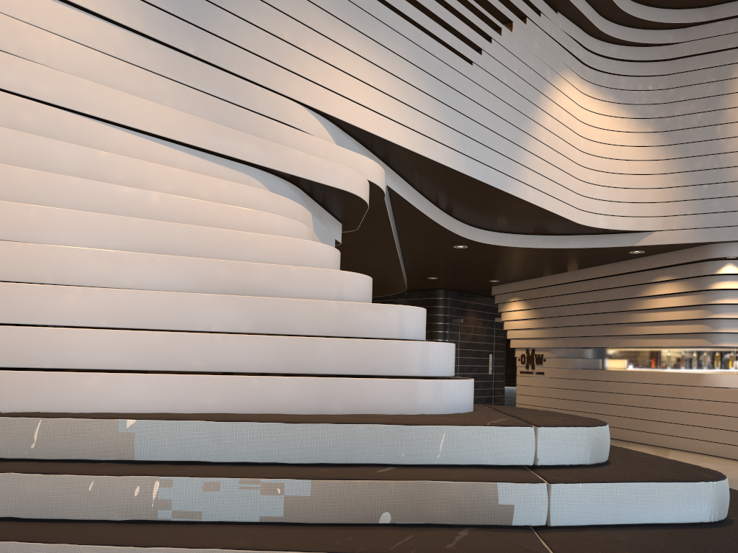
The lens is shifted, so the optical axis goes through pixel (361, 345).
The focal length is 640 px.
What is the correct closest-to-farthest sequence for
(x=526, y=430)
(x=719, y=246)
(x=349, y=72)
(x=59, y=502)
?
(x=59, y=502), (x=526, y=430), (x=349, y=72), (x=719, y=246)

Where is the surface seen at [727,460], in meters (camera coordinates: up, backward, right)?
(-1.46, -8.04, 4.63)

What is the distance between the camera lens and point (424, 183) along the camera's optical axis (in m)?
6.20

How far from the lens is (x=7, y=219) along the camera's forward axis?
8.96 feet

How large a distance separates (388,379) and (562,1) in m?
6.21

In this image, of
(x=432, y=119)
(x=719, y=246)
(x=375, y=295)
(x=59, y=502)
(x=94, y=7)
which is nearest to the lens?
(x=59, y=502)

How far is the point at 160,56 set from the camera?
3.52 m

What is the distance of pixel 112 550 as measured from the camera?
6.63ft

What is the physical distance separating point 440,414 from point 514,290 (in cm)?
968

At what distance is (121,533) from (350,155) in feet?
11.0

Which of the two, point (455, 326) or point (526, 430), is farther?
point (455, 326)

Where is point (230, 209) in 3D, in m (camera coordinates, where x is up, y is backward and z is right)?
(0.74, -3.46, -0.71)

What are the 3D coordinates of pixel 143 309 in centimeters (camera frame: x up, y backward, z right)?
(16, -278, -95)

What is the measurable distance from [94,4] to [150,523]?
2627mm

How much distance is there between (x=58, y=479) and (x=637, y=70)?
27.6 ft

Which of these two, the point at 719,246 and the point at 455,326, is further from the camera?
the point at 455,326

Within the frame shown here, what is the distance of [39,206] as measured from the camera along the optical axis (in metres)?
2.79

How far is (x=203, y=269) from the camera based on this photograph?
9.83 feet

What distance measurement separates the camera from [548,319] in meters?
11.4

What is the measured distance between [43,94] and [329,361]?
6.11 ft

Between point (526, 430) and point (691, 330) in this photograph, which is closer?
point (526, 430)

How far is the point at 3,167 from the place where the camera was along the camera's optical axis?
2.80 meters

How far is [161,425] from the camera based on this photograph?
2436 mm
